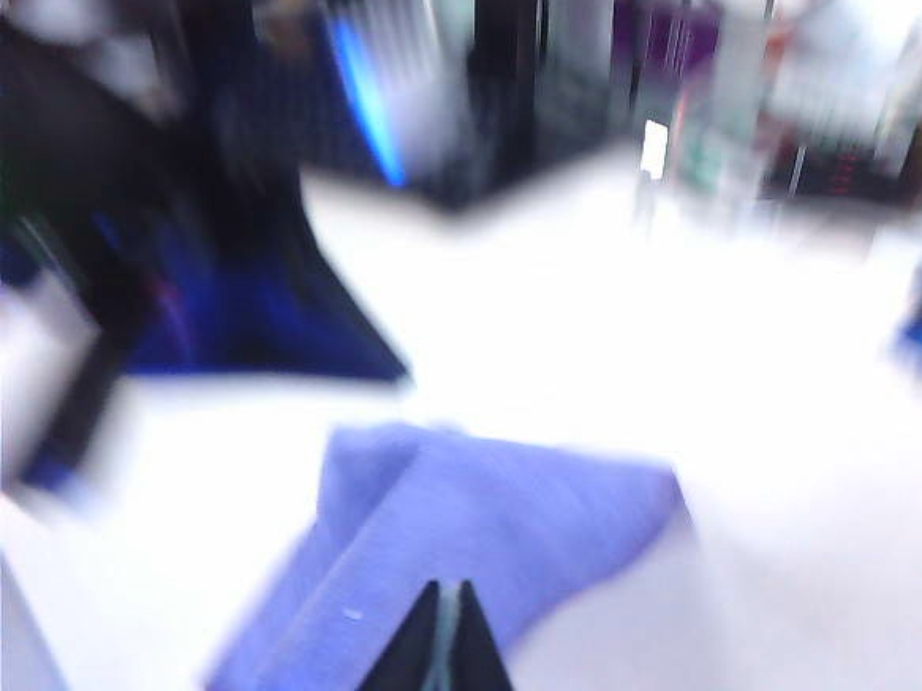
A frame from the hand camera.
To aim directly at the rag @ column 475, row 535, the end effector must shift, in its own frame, down.
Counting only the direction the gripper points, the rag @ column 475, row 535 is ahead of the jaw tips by 16.9 centimeters.
